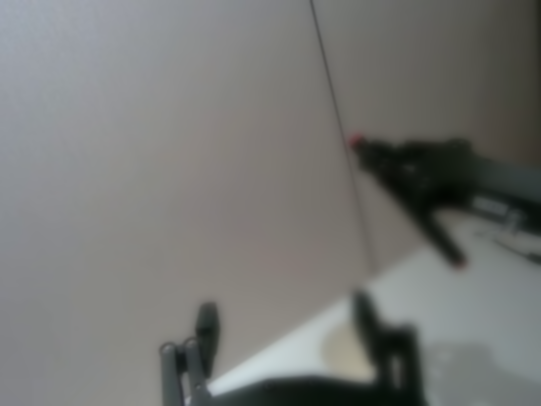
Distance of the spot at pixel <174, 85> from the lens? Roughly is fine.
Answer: 45 cm
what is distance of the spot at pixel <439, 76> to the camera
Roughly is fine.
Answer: 66 cm
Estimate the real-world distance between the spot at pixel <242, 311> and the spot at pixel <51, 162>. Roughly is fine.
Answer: 35 cm
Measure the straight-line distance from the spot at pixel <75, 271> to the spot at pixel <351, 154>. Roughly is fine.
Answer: 47 cm
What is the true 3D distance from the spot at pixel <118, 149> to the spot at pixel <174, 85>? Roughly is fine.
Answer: 11 cm
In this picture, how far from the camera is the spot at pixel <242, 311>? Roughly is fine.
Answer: 56 cm
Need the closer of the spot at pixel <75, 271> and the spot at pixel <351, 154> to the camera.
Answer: the spot at pixel <75, 271>
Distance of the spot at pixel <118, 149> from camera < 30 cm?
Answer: no
